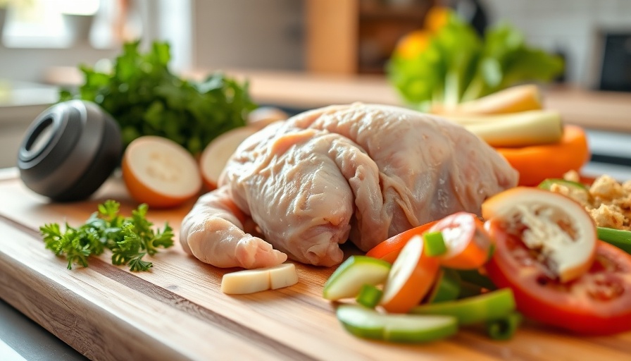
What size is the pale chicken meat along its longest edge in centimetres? 20.3
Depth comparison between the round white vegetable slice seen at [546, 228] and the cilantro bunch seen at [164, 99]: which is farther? cilantro bunch
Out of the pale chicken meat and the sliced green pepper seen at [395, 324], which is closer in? sliced green pepper
